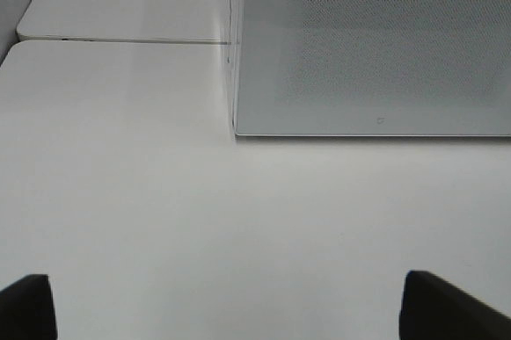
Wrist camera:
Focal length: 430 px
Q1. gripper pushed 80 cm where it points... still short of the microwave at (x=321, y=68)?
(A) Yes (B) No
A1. B

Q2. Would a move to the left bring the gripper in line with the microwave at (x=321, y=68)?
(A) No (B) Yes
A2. A

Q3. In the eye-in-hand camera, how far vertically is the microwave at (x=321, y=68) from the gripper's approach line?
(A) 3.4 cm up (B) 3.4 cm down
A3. A

